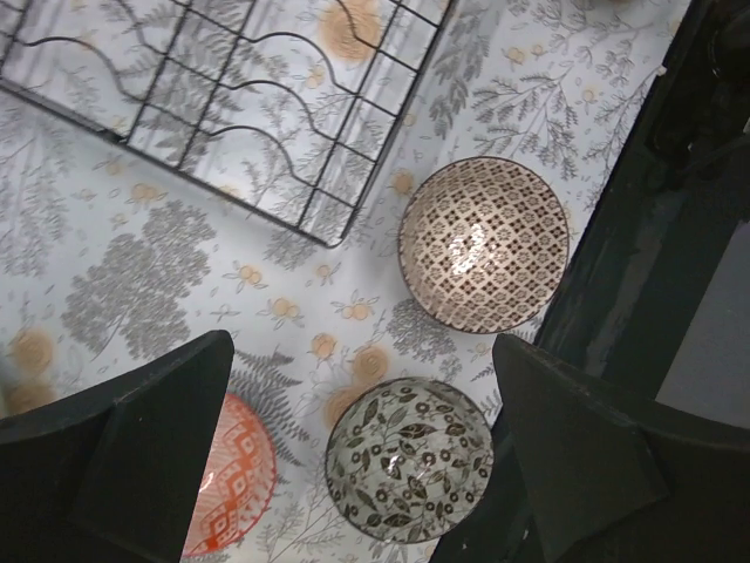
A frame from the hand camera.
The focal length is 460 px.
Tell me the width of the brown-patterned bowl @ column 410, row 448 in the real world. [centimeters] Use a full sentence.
From the image, the width of the brown-patterned bowl @ column 410, row 448 is estimated at 11.6cm.
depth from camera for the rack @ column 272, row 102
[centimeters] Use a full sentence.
The camera sees the rack @ column 272, row 102 at a depth of 33.8cm.
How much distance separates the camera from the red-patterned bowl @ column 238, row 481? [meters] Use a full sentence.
In this image, the depth of the red-patterned bowl @ column 238, row 481 is roughly 0.336m.
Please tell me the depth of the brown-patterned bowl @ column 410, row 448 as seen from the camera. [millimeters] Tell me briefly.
The depth of the brown-patterned bowl @ column 410, row 448 is 350mm.
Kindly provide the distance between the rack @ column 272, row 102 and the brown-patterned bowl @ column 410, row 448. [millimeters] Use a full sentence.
The brown-patterned bowl @ column 410, row 448 lies at a distance from the rack @ column 272, row 102 of about 279mm.
